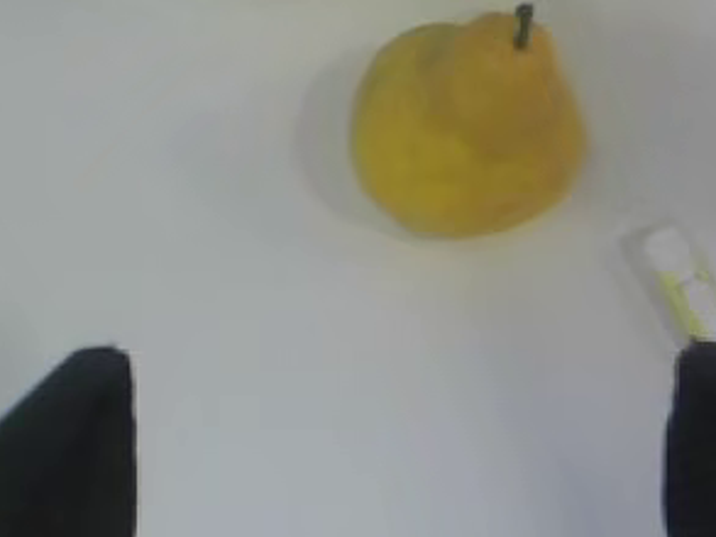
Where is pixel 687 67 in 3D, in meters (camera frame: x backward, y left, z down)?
(-0.422, -0.118, -0.072)

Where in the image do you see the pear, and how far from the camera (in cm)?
(467, 130), 35.1 cm

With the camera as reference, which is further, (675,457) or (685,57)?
(685,57)

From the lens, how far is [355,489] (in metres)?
0.39

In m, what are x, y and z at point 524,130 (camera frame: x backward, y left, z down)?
(-0.352, -0.049, -0.041)

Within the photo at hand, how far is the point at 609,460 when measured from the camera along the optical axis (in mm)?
387

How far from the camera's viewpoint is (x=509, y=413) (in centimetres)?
39.3

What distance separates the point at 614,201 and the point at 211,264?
14.0cm

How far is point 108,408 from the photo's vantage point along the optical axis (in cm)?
11.1

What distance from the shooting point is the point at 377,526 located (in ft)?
1.27

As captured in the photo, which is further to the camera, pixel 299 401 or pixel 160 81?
pixel 160 81

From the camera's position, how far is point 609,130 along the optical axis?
418 millimetres

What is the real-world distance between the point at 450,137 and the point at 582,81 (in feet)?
0.30

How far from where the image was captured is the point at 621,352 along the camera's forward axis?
15.57 inches

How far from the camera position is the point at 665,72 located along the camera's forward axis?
0.42m

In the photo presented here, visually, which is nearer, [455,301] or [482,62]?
[482,62]

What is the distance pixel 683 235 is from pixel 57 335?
0.697 feet
